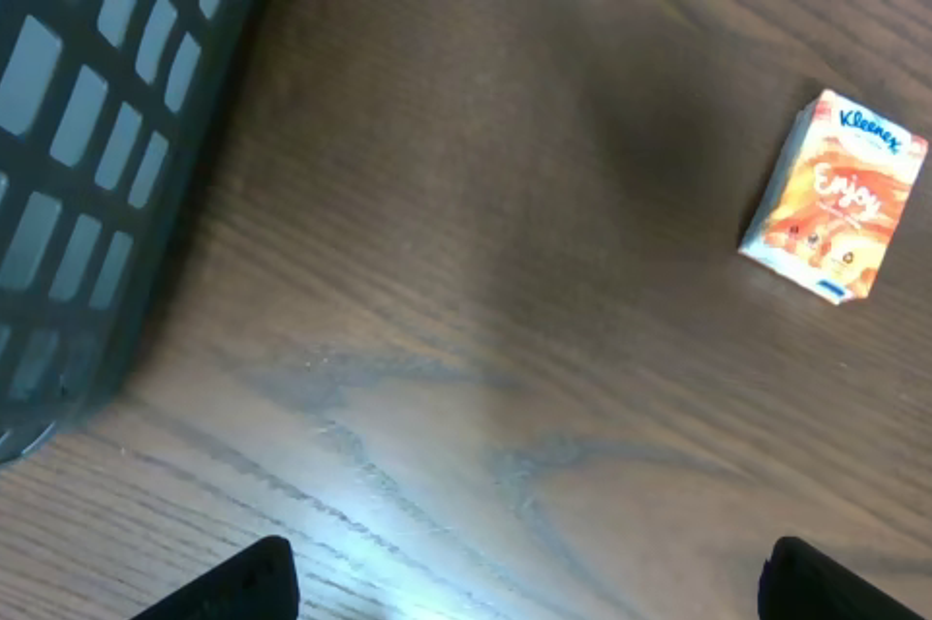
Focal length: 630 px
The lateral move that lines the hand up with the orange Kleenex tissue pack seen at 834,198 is 0.123 metres to the right.
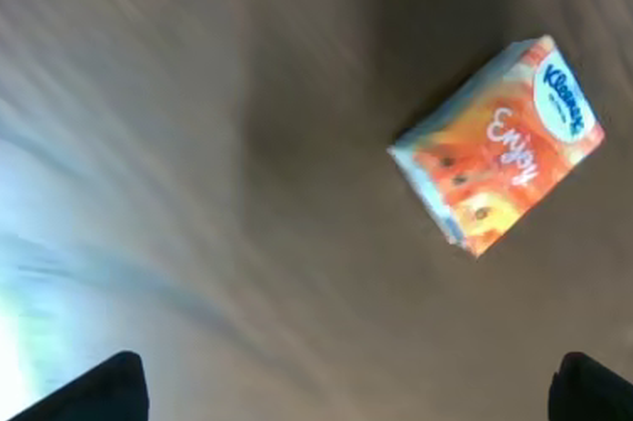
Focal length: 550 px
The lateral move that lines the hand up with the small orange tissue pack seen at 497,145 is 0.055 metres to the right.
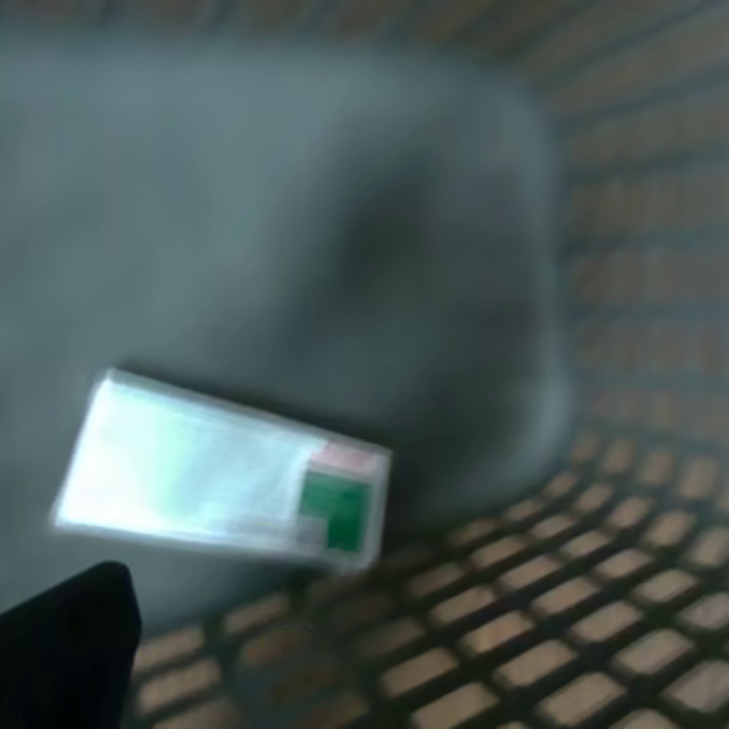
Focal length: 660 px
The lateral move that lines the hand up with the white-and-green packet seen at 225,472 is 0.087 metres to the left.
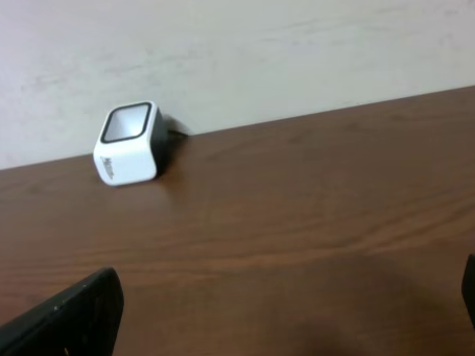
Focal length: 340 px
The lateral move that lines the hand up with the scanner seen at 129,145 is 0.222 metres to the left.
